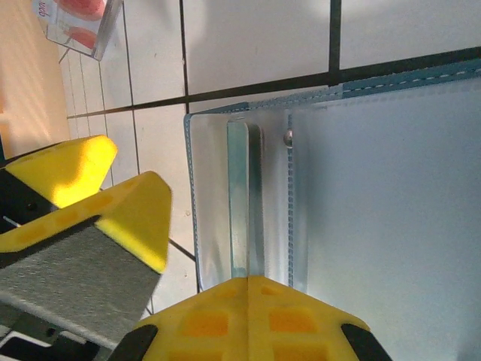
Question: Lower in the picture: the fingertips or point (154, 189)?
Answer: the fingertips

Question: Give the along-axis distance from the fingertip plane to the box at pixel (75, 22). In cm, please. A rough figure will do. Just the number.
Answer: 23

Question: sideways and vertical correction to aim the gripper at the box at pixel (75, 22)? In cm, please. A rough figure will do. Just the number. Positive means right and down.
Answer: -15, -8

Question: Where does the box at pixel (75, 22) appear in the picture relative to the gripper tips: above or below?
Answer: above

